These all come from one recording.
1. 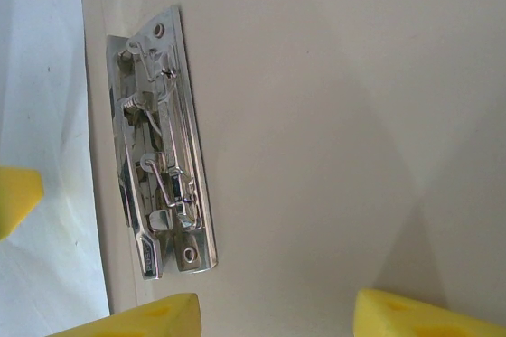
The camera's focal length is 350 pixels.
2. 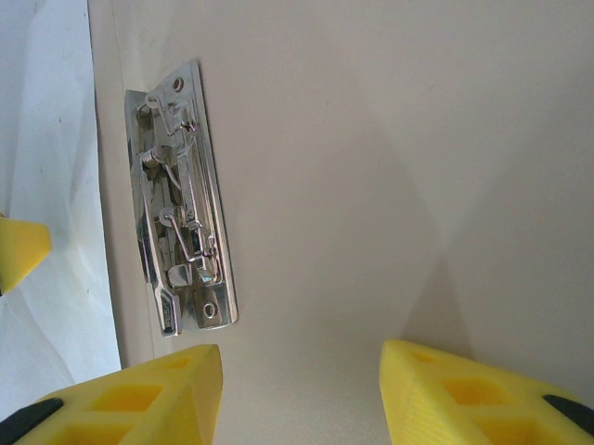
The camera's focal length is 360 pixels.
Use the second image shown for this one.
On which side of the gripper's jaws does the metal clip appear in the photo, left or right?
left

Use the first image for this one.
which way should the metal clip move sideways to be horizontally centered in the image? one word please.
right

